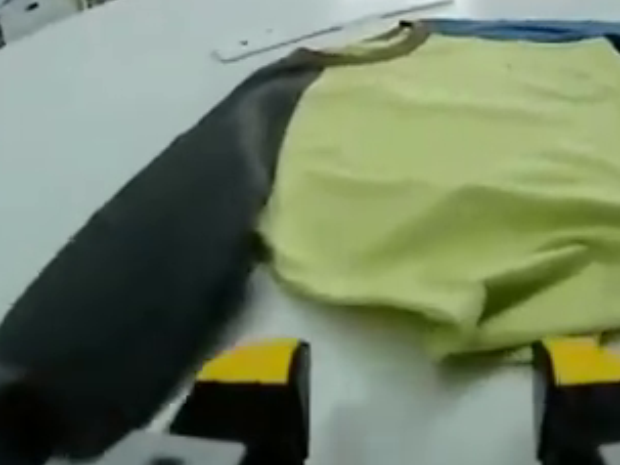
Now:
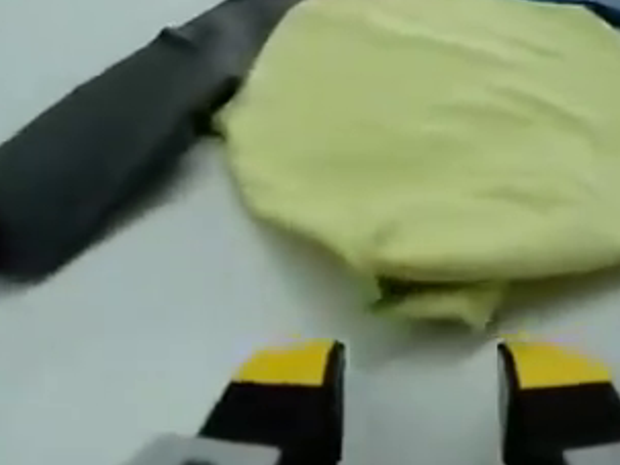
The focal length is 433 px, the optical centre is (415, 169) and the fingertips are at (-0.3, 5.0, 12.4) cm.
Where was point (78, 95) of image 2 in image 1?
[100, 224]
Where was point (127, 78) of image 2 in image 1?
[151, 196]
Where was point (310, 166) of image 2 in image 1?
[367, 259]
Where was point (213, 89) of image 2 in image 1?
[246, 192]
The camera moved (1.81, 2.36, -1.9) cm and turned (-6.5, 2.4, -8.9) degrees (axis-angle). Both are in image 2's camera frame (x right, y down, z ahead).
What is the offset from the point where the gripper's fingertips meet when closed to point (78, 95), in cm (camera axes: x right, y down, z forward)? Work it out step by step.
Match in image 1: (100, 224)
Lens distortion: too large to triangulate
Depth ≈ 20.9 cm
Right of the camera ≈ -21.3 cm
Down from the camera ≈ -4.7 cm
Offset = (right, down, depth) − fingertips = (-21.3, -4.7, 20.9) − (-0.3, 5.0, 12.4) = (-21.0, -9.7, 8.5) cm
Would closing now pinch that exact spot? no
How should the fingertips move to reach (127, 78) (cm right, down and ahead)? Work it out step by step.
Match in image 1: (151, 196)
Lens distortion: too large to triangulate
Depth ≈ 22.4 cm
Right of the camera ≈ -18.1 cm
Down from the camera ≈ -5.7 cm
Offset = (right, down, depth) − fingertips = (-18.1, -5.7, 22.4) − (-0.3, 5.0, 12.4) = (-17.8, -10.7, 10.0) cm
Would closing now pinch that exact spot? no
